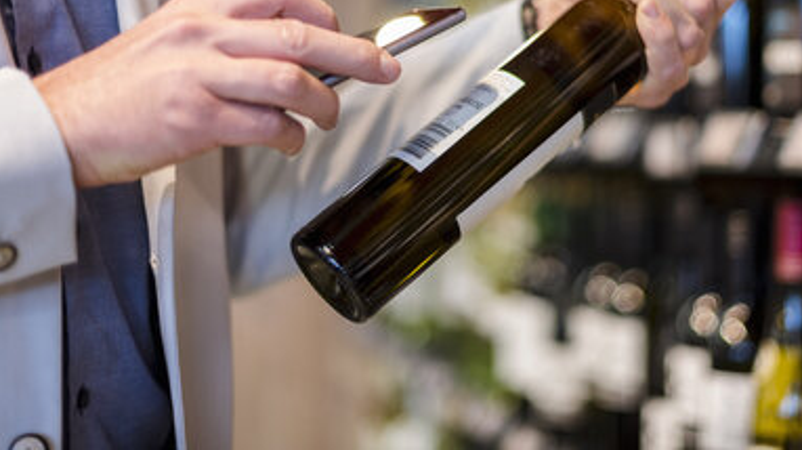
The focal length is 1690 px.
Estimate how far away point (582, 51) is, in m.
0.948
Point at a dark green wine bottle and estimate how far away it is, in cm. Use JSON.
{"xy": [481, 148], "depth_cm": 89.1}
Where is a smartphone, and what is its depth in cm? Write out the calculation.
Pixel: (406, 32)
Endpoints: (318, 76), (460, 7)
Size in the image = sqrt((460 - 318)**2 + (76 - 7)**2) = 158 px
Physical size ~ 8.2 cm
Depth = focal length * physical size / size in the image = 1690 * 8.2 / 158 = 87.7 cm
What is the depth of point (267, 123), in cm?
81.1
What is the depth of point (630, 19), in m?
0.974
